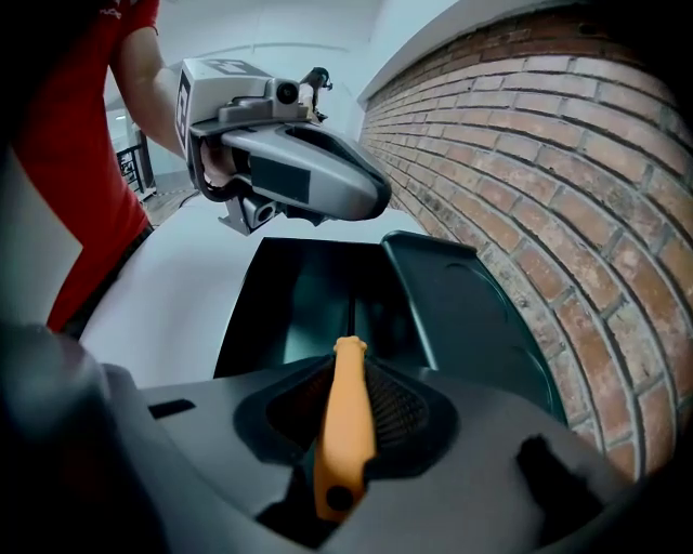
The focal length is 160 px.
1. Give a pixel on a screwdriver, and its distance along the optical axis in millimeters.
344,417, 76 mm
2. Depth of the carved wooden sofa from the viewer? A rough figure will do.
I can't spot any carved wooden sofa.
3. Tell me whether pixel 460,220 is closer to the camera than pixel 220,322. Return a boolean.
False
